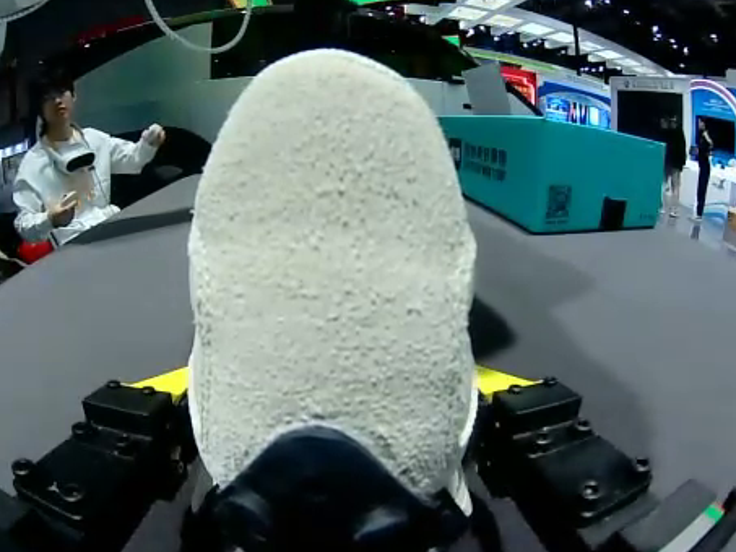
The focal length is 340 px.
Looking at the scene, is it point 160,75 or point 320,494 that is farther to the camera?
point 160,75

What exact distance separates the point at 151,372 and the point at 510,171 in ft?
1.47

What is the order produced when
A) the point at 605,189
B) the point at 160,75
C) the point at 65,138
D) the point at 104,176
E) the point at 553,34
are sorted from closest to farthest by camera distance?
1. the point at 605,189
2. the point at 65,138
3. the point at 104,176
4. the point at 160,75
5. the point at 553,34

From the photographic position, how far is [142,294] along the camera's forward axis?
23.3 cm

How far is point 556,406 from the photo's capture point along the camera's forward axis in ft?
0.24

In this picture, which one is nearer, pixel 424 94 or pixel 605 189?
pixel 605 189

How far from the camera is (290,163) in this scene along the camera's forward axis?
6.2cm

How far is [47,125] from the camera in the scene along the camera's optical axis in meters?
0.81

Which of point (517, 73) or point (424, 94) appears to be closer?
point (424, 94)

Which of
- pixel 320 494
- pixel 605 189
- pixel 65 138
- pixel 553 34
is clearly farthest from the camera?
pixel 553 34

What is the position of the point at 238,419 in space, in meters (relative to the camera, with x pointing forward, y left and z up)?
(0.060, 0.025, -0.029)

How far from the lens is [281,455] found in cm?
5.4

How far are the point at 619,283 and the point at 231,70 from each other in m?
2.62

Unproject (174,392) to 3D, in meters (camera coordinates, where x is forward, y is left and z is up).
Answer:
(0.083, 0.054, -0.035)

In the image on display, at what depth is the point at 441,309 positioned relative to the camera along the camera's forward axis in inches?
2.61

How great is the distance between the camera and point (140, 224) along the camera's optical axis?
412 mm

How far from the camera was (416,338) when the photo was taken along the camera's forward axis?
0.211 feet

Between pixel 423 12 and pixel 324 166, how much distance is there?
7.03 meters

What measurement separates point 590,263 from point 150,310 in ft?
1.32

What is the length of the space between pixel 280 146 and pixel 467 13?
7325 mm

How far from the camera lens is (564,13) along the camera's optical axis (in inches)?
180.85

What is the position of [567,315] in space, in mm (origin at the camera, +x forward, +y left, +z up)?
(222, -147, -32)

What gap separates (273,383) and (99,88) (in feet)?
10.34
